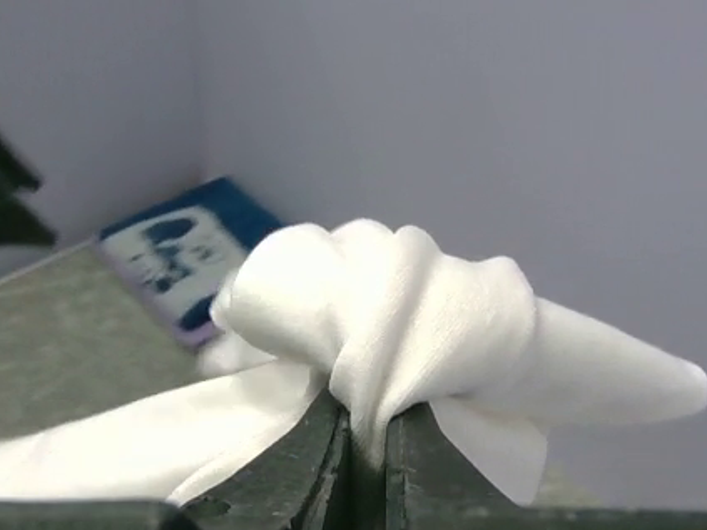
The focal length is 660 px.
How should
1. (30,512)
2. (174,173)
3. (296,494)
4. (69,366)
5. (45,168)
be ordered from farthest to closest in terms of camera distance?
(174,173) → (45,168) → (69,366) → (296,494) → (30,512)

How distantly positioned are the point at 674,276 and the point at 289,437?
52.0cm

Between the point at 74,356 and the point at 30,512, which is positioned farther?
the point at 74,356

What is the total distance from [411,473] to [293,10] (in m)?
0.750

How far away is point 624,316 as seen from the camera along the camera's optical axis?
0.598 meters

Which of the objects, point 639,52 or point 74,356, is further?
point 74,356

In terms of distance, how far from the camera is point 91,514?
0.034 meters

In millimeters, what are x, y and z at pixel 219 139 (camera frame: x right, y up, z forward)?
(-200, 188, 1021)

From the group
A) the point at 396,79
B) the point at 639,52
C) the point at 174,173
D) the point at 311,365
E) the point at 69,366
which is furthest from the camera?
the point at 174,173

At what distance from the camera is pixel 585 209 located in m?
0.580

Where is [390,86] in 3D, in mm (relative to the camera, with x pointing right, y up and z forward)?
(39, 187, 699)

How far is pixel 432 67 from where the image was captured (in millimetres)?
646

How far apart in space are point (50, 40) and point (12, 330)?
1.164 ft

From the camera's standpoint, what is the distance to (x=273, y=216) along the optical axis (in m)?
0.980

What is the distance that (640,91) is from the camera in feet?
1.630

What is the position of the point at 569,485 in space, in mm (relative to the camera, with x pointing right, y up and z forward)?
(252, -258, 738)

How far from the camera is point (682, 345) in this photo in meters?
0.562

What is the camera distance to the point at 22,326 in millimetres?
843

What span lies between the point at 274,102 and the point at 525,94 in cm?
39.2

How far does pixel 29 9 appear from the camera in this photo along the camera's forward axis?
2.594ft

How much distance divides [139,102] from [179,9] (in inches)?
5.49

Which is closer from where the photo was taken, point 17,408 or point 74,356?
point 17,408

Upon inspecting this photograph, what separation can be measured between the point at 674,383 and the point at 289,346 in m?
0.099
